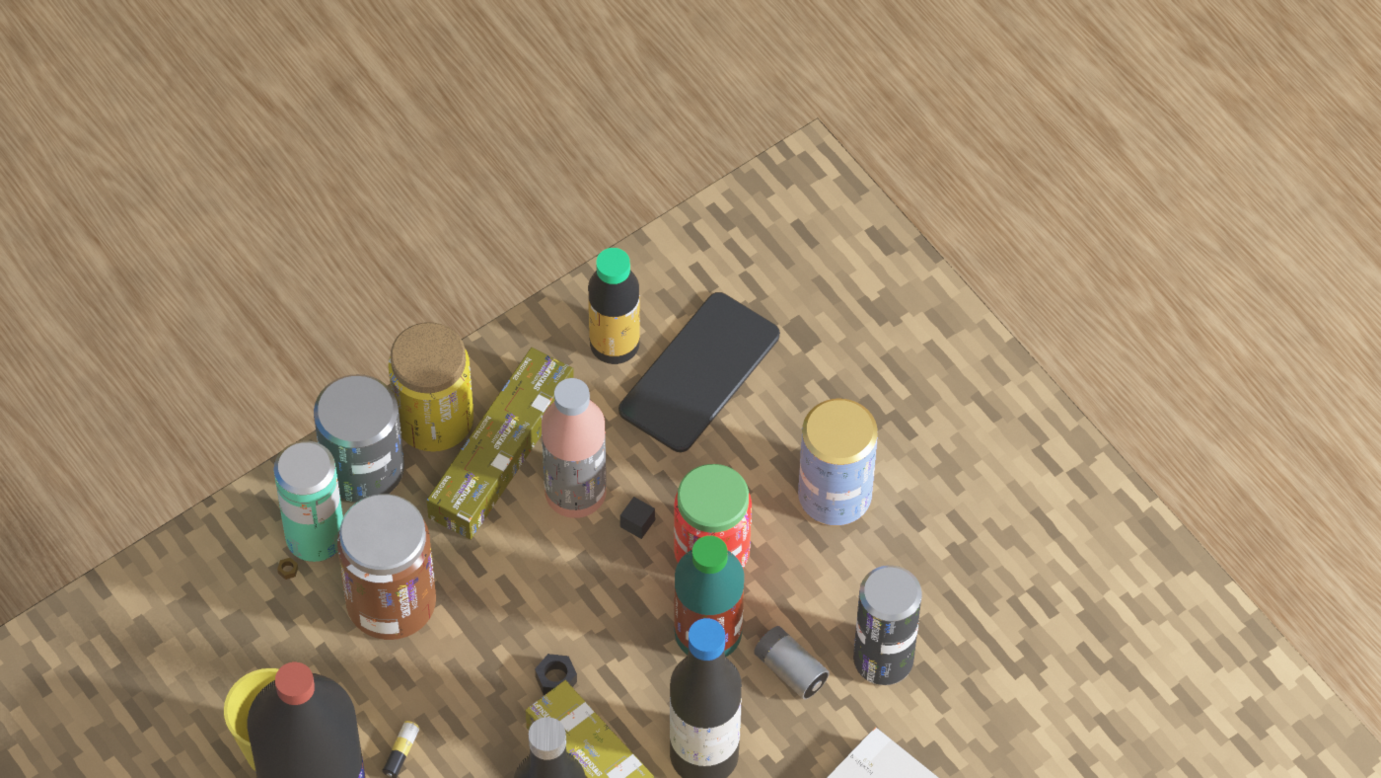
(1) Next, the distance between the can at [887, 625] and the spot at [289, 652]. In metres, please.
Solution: 0.53 m.
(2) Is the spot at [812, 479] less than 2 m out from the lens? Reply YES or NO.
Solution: NO.
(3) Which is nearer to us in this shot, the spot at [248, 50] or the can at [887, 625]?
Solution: The can at [887, 625].
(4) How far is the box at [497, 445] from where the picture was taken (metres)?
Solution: 3.66 m.
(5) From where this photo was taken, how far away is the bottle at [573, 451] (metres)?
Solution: 3.56 m.
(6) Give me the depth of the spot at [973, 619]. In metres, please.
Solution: 3.62 m.
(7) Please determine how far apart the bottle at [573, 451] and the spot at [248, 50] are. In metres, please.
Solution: 1.60 m.
